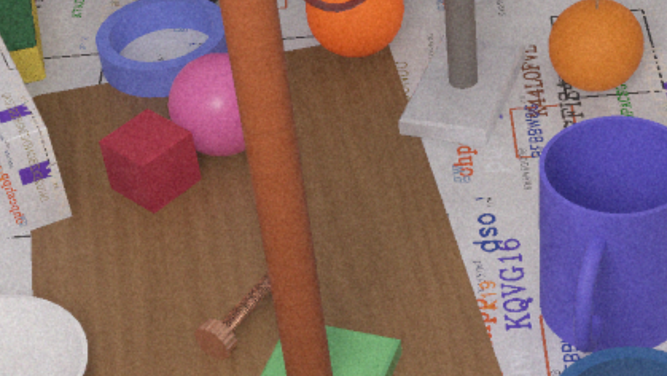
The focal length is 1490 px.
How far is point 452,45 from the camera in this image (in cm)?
99.9

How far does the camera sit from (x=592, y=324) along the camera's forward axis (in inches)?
32.33

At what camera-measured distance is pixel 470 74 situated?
1013mm

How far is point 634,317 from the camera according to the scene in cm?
82.2

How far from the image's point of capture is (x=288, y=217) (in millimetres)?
723

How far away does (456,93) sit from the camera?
1.017 metres

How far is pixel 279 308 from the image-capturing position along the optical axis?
767 mm

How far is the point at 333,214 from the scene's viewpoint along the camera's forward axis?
958 millimetres
